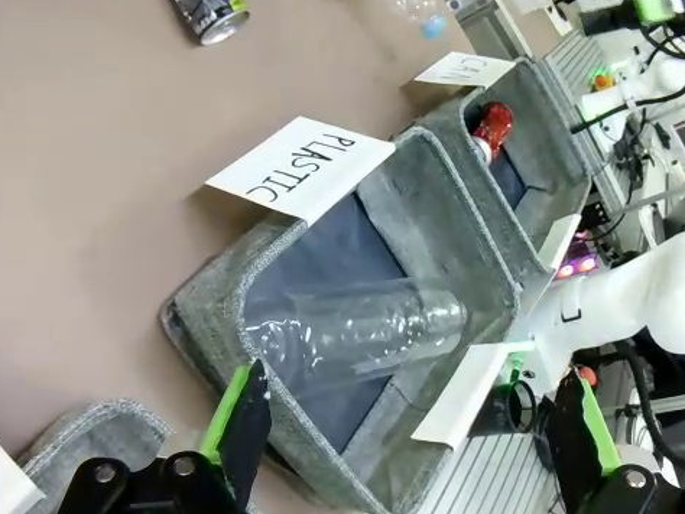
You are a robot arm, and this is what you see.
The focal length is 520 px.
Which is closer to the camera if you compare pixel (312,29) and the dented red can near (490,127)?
pixel (312,29)

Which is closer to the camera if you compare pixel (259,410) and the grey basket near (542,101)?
pixel (259,410)

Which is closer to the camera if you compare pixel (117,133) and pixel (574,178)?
pixel (117,133)

